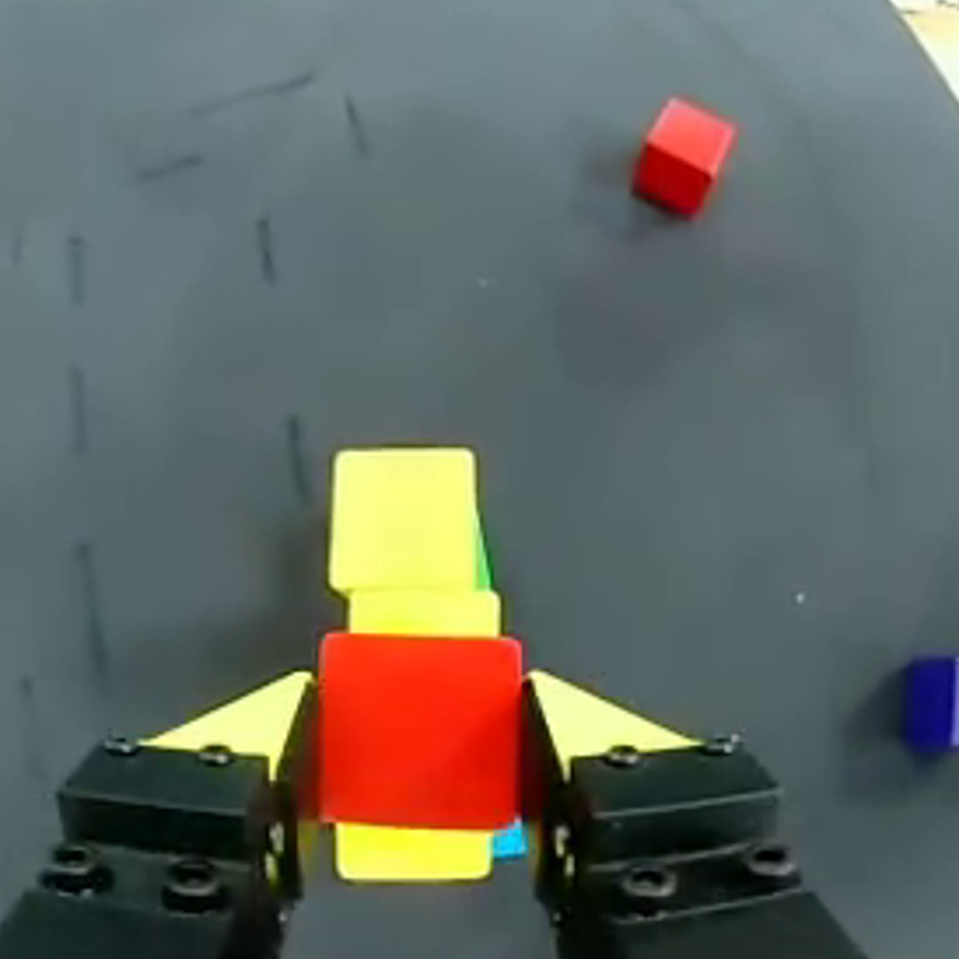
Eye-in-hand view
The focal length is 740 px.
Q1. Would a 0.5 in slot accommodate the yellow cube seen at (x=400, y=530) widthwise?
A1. Nope.

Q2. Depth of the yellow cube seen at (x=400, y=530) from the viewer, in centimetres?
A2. About 15.2 cm.

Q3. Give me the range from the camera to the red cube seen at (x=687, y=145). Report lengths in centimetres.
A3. About 26.0 cm.

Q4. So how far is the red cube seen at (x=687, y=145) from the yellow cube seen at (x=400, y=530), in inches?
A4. About 7.8 in.

